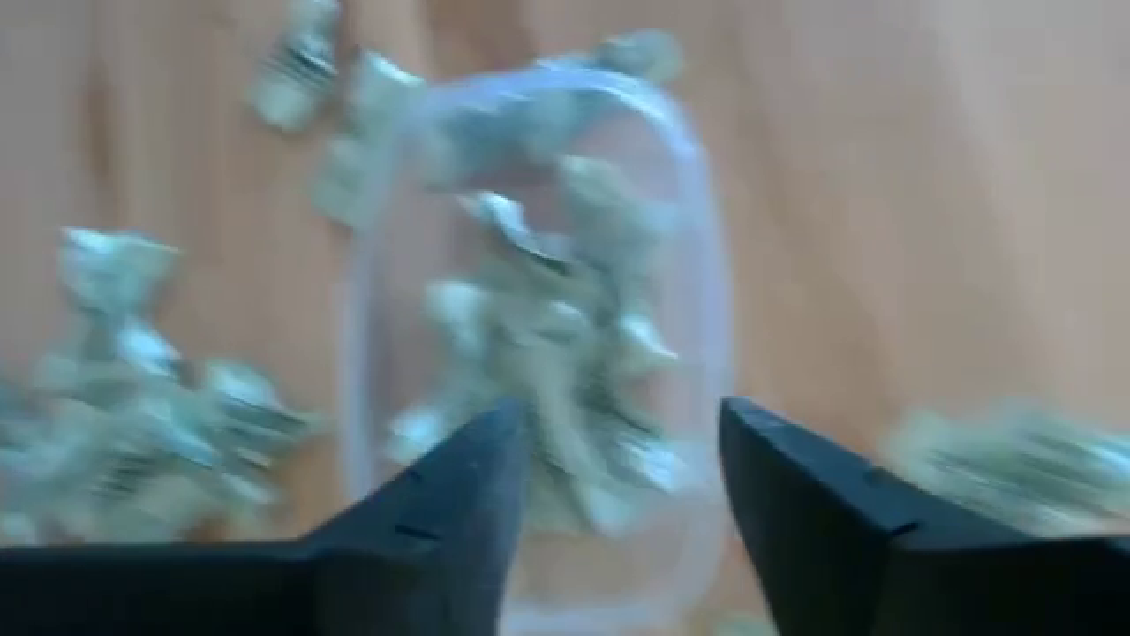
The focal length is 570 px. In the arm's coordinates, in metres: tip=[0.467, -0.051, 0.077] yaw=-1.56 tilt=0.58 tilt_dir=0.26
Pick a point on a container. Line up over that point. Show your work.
Container: at (594, 583)
Spot straight below the gripper: (641, 424)
Error right in the image ≈ -0.017 m
Error up in the image ≈ -0.050 m
Image right, in the arm's axes = (cos(yaw), sin(yaw)) = (cos(-1.56), sin(-1.56)) = (0.011, -1.000)
Image up, in the arm's axes = (-sin(yaw), cos(yaw)) = (1.000, 0.011)
Move = error right × image right + error up × image up = -0.017 × (0.011, -1.000) + (-0.050) × (1.000, 0.011) = (-0.050, 0.016) m
New position = tip + move = (0.467, -0.051) + (-0.050, 0.016) = (0.417, -0.035) m
Distance to move = √((-0.050)² + 0.016²) = 0.052 m
Lined up before the move (within 0.02 m)? 0.052 ≥ 0.02, so no
